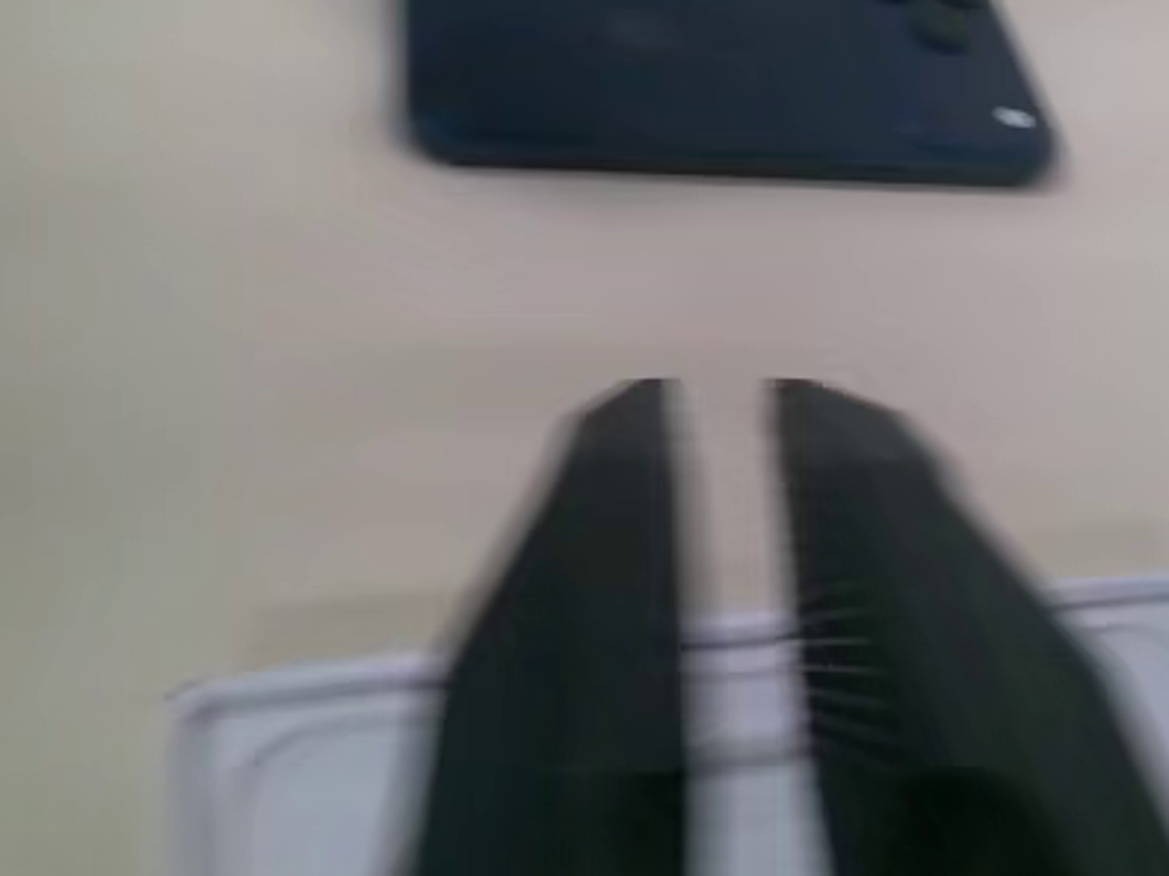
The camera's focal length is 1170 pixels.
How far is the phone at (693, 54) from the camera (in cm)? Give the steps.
True size: about 14.5 cm
Endpoints: (405, 43), (1021, 67)
Apparent size = sqrt((1021 - 405)^2 + (67 - 43)^2) = 616 px
Depth = focal length * true size / apparent size = 1170 * 14.5 / 616 = 27.5 cm
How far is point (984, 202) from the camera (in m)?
0.267
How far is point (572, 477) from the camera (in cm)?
8.2
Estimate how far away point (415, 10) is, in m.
0.253
